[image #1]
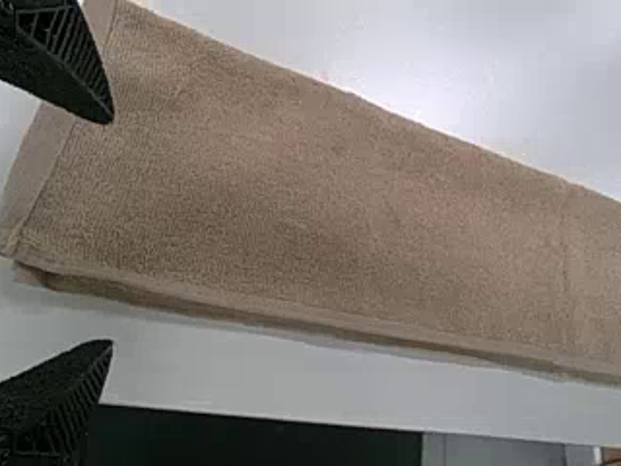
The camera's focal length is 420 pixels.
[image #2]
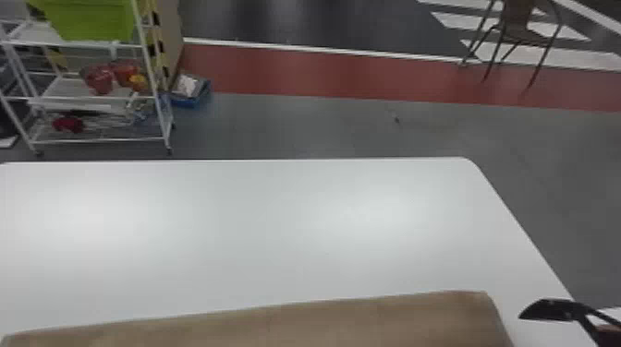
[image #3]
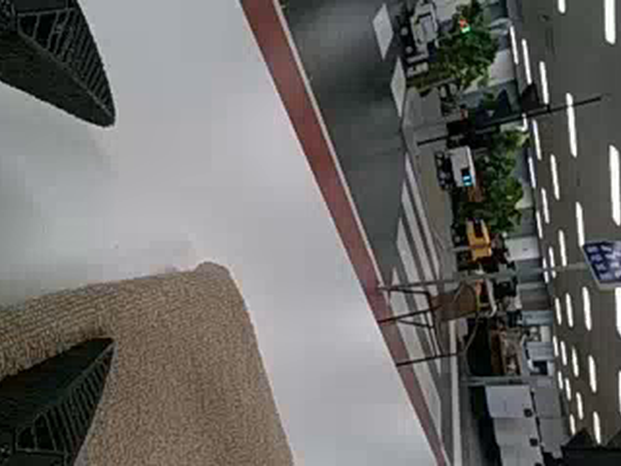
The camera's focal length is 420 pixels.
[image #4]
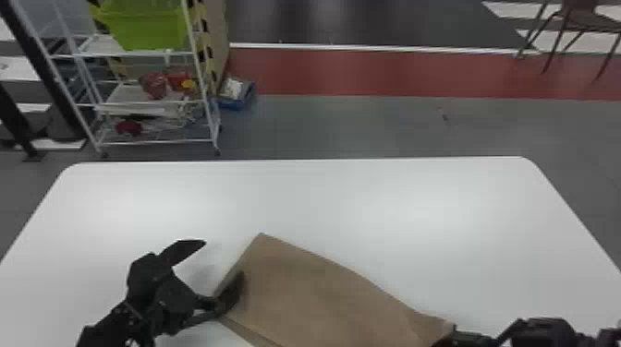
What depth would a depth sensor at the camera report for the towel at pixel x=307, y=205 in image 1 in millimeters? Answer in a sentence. The range from the camera to the towel at pixel x=307, y=205 in image 1 is 275 mm.
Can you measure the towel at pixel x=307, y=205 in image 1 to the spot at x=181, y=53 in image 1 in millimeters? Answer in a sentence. Measured point to point, the towel at pixel x=307, y=205 in image 1 and the spot at x=181, y=53 in image 1 are 124 mm apart.
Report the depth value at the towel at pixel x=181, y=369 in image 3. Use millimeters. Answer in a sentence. The towel at pixel x=181, y=369 in image 3 sits 218 mm from the camera.
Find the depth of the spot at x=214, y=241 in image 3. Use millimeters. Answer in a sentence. The camera depth at the spot at x=214, y=241 in image 3 is 283 mm.
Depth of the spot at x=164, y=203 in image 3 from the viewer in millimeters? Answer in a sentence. Relative to the camera, the spot at x=164, y=203 in image 3 sits at a depth of 244 mm.
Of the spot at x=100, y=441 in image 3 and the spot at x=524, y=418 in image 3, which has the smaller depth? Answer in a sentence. The nearer to the camera, of the spot at x=100, y=441 in image 3 and the spot at x=524, y=418 in image 3, is the spot at x=100, y=441 in image 3.
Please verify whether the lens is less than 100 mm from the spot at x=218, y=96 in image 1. No.
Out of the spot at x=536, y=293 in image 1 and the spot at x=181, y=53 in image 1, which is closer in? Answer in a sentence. For the spot at x=536, y=293 in image 1 versus the spot at x=181, y=53 in image 1, closer to the camera is the spot at x=181, y=53 in image 1.
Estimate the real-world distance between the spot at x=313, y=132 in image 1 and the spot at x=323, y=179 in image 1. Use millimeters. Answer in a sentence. A straight line from the spot at x=313, y=132 in image 1 to the spot at x=323, y=179 in image 1 would be 34 mm long.
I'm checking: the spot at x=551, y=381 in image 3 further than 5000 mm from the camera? Yes.
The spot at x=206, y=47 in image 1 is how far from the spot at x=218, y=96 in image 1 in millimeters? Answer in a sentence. Taking depth into account, the spot at x=218, y=96 in image 1 and the spot at x=206, y=47 in image 1 are 32 mm apart.
